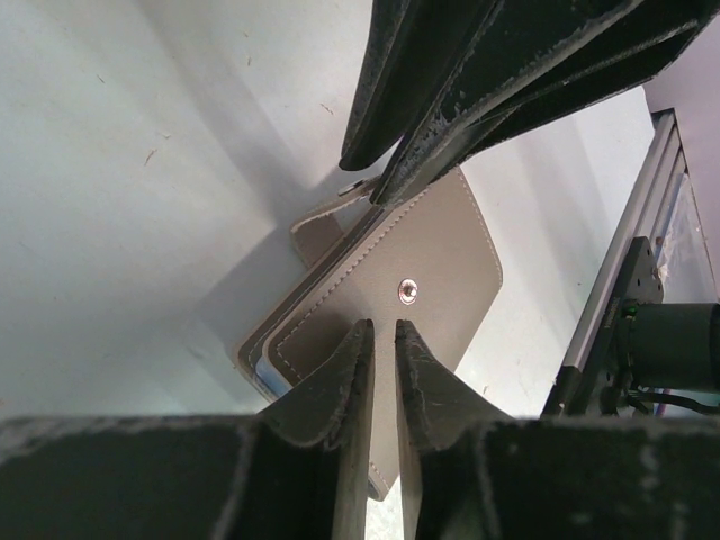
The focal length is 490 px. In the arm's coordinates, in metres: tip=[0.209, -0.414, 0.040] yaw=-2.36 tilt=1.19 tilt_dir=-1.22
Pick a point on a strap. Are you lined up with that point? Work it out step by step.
Strap: pixel (314, 230)
Where the gripper would land, going straight down: (318, 329)
Error right in the image ~ -0.005 m
Error up in the image ~ 0.035 m
Image right, in the arm's axes = (cos(yaw), sin(yaw)) = (cos(-2.36), sin(-2.36)) = (-0.710, -0.704)
Image up, in the arm's axes = (-sin(yaw), cos(yaw)) = (0.704, -0.710)
Move = error right * image right + error up * image up = -0.005 * (-0.710, -0.704) + 0.035 * (0.704, -0.710) = (0.028, -0.021) m
New position = tip + move = (0.209, -0.414) + (0.028, -0.021) = (0.237, -0.435) m
Length of the move = sqrt(0.028**2 + (-0.021)**2) = 0.035 m
Lined up (within 0.02 m)? 0.035 >= 0.02, so no
